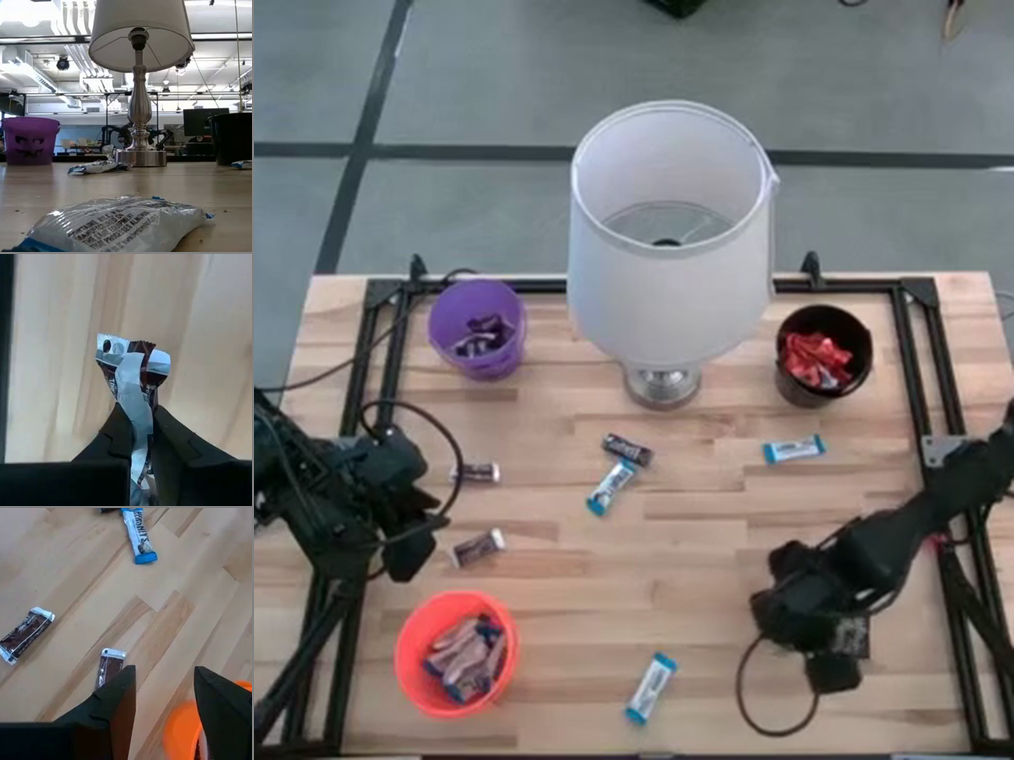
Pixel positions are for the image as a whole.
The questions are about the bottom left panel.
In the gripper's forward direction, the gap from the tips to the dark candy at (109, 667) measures 163 mm.
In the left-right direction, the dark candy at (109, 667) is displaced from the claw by 57 mm to the left.
